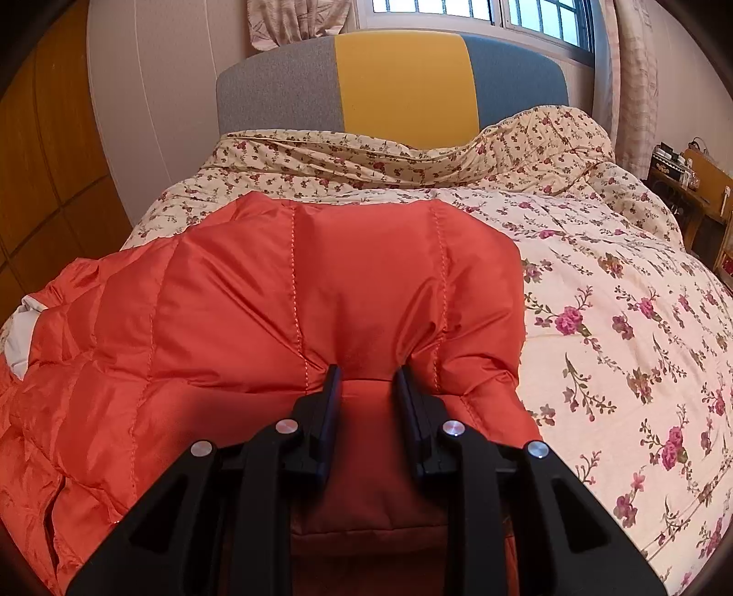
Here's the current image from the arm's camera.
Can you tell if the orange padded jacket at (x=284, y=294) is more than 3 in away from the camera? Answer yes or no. yes
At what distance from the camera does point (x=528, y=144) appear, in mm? 631 mm
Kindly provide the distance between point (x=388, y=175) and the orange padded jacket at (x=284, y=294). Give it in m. 0.667 m
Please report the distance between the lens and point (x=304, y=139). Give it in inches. 24.8 in
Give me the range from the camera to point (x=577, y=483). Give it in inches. 1.8 in
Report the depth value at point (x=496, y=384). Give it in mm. 101 mm
